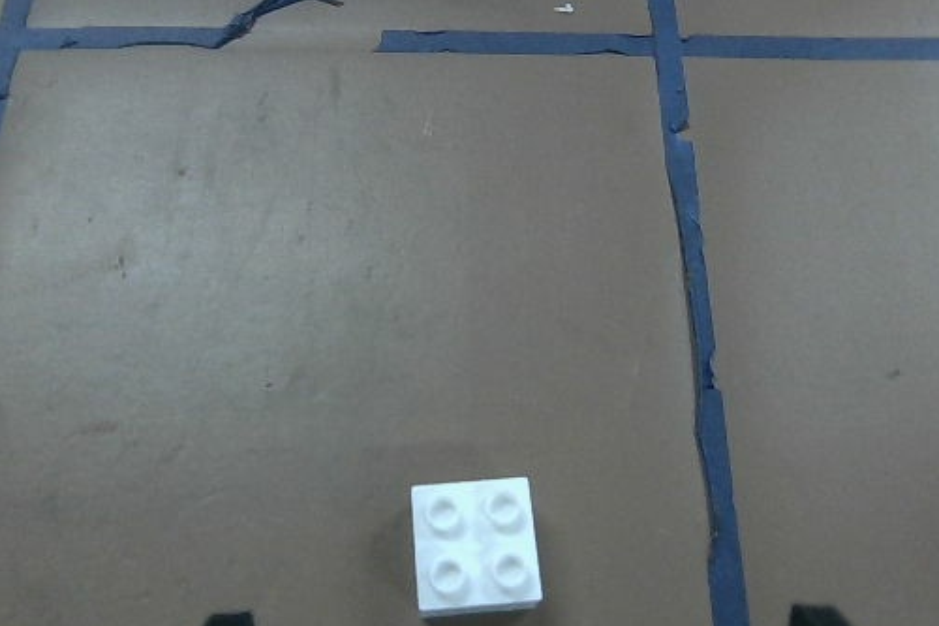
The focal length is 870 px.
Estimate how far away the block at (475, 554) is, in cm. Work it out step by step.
Actual size ~ 3.3 cm
Endpoints: (469, 482), (481, 612)
Size in pixels = sqrt((481 - 469)**2 + (612 - 482)**2) = 131 px
Depth = focal length * actual size / size in pixels = 870 * 3.3 / 131 = 21.9 cm
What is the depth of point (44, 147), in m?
0.298
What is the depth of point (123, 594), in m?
0.240
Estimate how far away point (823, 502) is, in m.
0.252
